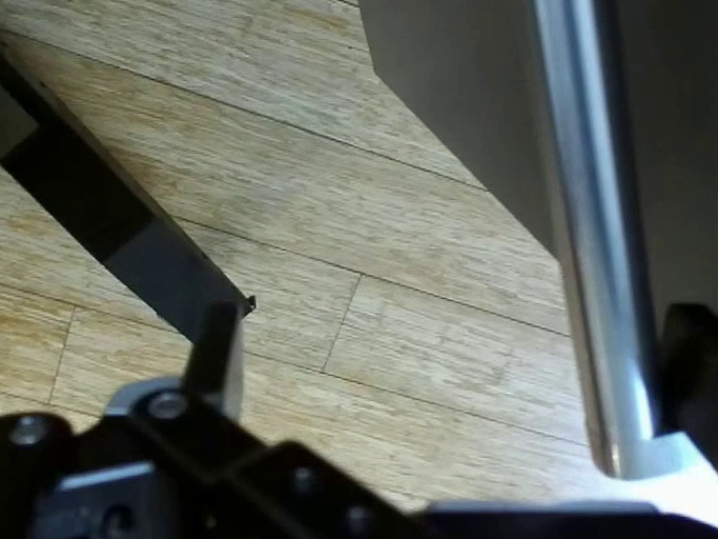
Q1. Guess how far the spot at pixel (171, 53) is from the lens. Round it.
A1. 76 cm

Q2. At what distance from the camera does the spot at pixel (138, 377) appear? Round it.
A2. 89 cm

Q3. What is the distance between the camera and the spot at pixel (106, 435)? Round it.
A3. 11 cm

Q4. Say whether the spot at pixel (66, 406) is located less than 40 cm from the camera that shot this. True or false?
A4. false

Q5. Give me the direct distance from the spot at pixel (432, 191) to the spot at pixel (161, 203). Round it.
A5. 30 cm

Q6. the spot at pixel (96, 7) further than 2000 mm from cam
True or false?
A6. false

